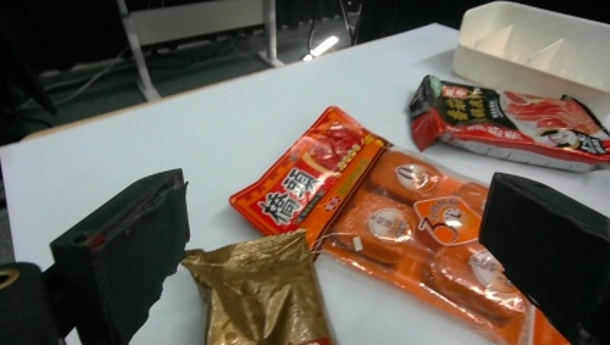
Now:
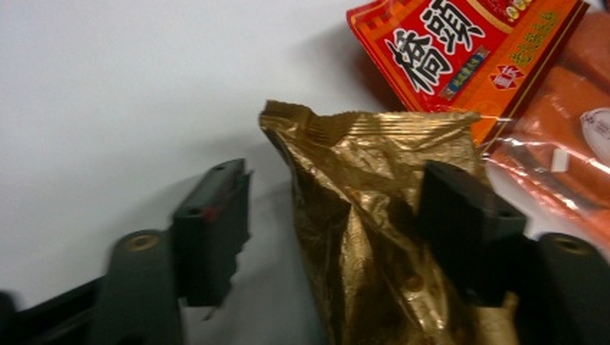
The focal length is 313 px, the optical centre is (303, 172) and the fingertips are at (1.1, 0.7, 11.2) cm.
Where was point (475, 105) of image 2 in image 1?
[311, 224]
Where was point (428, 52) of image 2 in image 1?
[286, 201]
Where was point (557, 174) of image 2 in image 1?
[359, 251]
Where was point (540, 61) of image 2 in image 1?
[351, 190]
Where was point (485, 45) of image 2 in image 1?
[323, 188]
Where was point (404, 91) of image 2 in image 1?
[267, 227]
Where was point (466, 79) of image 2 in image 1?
[310, 210]
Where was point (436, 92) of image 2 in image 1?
[291, 222]
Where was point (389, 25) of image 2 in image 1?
[262, 193]
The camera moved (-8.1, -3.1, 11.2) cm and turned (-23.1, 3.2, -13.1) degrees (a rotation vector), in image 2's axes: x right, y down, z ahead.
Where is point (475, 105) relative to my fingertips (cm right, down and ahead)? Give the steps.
Match in image 1: (311, 224)
Lens distortion: small
Corrected for the turn = (311, 224) rotated by (23.1, -3.2, 13.1) degrees = (296, 95)
Shift in x = 296 − 475 = -179 px
Pixels from centre = 296 − 303 = -7 px
Depth = (focal length × move right − pixels from centre × move ahead) ÷ shift = (313 × (-8.1) − (-7) × 11.2) ÷ (-179) = (-2535.3 − (-78.4)) ÷ (-179) = -2456.9 ÷ (-179) = 13.7 cm
Right of the camera = (x − centre x) × depth ÷ focal length = (475 − 303) × 13.7 ÷ 313 = 7.5 cm
Down from the camera = (y − centre y) × depth ÷ focal length = (105 − 172) × 13.7 ÷ 313 = -2.9 cm
From the fingertips = (right, down, depth) − fingertips = (7.5, -2.9, 13.7) − (1.1, 0.7, 11.2) = (6.4, -3.6, 2.5) cm
Is that point where the fingertips would close? no
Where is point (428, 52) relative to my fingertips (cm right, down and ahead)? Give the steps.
Match in image 1: (286, 201)
Lens distortion: small
Corrected for the turn = (286, 201) rotated by (23.1, -3.2, 13.1) degrees = (276, 65)
Shift in x = 276 − 428 = -152 px
Pixels from centre = 276 − 303 = -27 px
Depth = (focal length × move right − pixels from centre × move ahead) ÷ shift = (313 × (-8.1) − (-27) × 11.2) ÷ (-152) = (-2535.3 − (-302.4)) ÷ (-152) = -2232.9 ÷ (-152) = 14.7 cm
Right of the camera = (x − centre x) × depth ÷ focal length = (428 − 303) × 14.7 ÷ 313 = 5.9 cm
Down from the camera = (y − centre y) × depth ÷ focal length = (52 − 172) × 14.7 ÷ 313 = -5.6 cm
From the fingertips = (right, down, depth) − fingertips = (5.9, -5.6, 14.7) − (1.1, 0.7, 11.2) = (4.8, -6.3, 3.5) cm
Is that point where the fingertips would close? no
